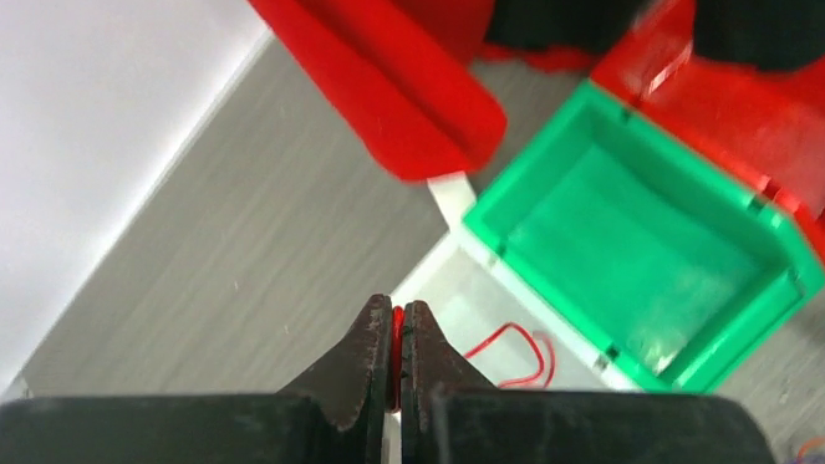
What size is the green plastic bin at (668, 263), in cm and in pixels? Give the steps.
True span ≈ 18.1 cm
Edges: (533, 140), (758, 343)
Apparent span = √((758 − 533)² + (343 − 140)²) = 303 px
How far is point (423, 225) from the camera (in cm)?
44.8
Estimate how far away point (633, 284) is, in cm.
37.6
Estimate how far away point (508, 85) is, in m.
0.44
